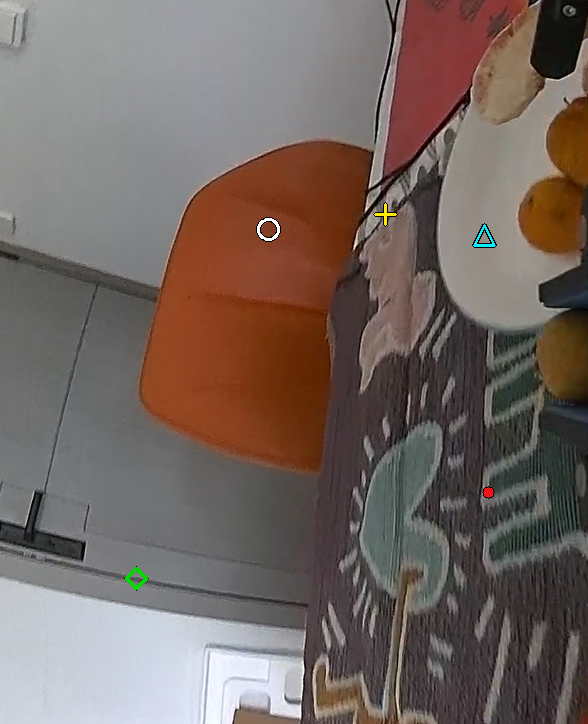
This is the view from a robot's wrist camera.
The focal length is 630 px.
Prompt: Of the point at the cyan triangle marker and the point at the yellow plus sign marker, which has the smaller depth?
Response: the point at the cyan triangle marker

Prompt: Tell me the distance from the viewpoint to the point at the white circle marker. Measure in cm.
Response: approximately 87.0 cm

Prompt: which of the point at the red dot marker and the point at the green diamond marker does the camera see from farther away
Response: the point at the green diamond marker

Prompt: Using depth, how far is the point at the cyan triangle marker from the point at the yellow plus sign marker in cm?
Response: approximately 20.3 cm

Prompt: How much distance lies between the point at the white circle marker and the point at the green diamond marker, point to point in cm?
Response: approximately 106.8 cm

